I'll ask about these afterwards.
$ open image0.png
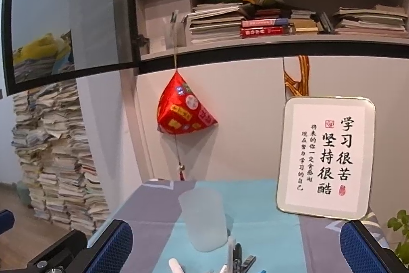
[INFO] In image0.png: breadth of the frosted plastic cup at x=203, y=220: 0.07 m.
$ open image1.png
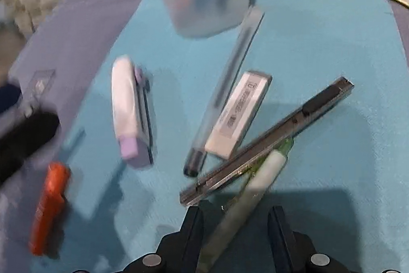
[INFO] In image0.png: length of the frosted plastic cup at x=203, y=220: 0.12 m.
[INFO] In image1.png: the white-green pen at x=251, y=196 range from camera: 0.12 m.
